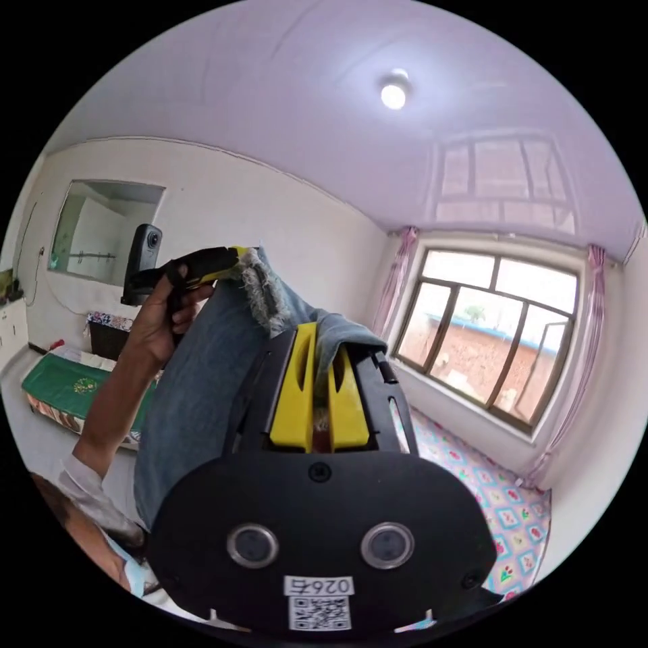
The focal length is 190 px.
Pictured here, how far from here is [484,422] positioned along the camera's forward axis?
61.26 inches

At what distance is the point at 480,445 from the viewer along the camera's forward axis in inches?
59.23

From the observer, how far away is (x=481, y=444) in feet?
4.93

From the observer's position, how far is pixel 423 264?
2991 millimetres

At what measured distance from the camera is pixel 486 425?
1.53 m

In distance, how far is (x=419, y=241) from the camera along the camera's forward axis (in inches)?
113.09
